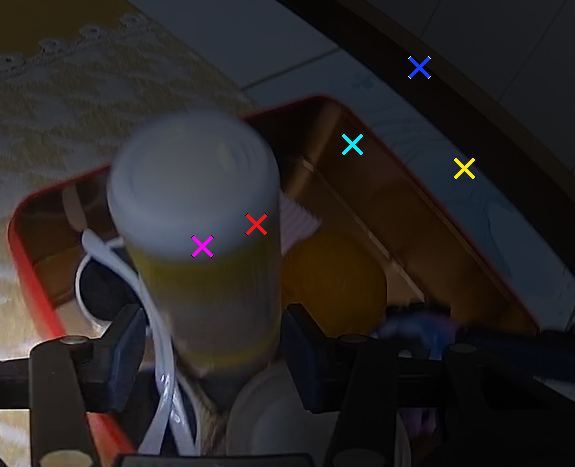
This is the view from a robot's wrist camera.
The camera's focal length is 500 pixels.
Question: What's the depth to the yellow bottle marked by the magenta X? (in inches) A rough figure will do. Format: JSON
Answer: {"value_in": 4}

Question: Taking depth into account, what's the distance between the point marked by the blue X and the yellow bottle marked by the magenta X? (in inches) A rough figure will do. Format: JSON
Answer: {"value_in": 78}

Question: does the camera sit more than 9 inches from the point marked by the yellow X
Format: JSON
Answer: {"value": true}

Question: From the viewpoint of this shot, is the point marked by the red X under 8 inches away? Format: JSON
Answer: {"value": true}

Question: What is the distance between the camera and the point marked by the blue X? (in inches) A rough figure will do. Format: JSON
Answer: {"value_in": 74}

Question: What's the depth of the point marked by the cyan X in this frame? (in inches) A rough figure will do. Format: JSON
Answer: {"value_in": 11}

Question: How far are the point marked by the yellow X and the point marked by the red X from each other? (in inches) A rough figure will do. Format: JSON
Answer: {"value_in": 12}

